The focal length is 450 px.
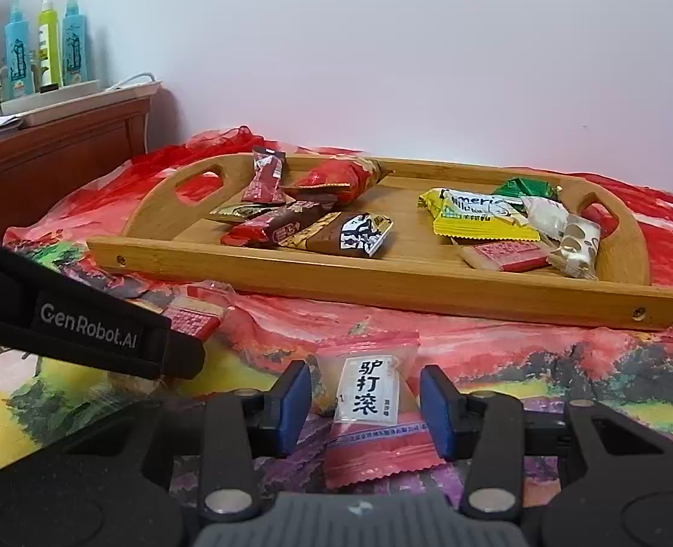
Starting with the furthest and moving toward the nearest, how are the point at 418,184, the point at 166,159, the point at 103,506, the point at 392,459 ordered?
the point at 166,159, the point at 418,184, the point at 392,459, the point at 103,506

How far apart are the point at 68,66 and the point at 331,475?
83.4cm

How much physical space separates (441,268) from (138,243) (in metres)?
0.187

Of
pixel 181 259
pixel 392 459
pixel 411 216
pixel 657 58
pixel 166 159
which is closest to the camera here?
pixel 392 459

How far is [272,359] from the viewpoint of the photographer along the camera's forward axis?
21.5 cm

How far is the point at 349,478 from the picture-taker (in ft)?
0.492

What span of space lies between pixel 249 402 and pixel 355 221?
0.203m

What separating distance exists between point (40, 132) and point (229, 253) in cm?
41.5

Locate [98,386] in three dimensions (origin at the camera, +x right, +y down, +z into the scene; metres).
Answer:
(-0.119, 0.057, 0.199)

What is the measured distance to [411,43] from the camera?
0.587 meters

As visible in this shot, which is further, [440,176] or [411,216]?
[440,176]

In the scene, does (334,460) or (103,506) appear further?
(334,460)

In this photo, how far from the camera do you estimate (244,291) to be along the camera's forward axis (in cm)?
27.0

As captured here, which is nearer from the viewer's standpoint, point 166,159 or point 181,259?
point 181,259

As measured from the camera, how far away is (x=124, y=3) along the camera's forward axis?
671mm

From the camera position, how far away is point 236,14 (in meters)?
0.635

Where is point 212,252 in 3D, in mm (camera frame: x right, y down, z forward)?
(-73, -12, 259)

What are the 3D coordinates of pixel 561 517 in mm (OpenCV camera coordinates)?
(30, 34, 50)

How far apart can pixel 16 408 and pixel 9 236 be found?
322 millimetres

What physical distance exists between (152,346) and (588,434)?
111 mm

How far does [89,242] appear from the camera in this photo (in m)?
0.280

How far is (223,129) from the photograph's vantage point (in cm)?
73.5

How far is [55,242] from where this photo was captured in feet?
1.224
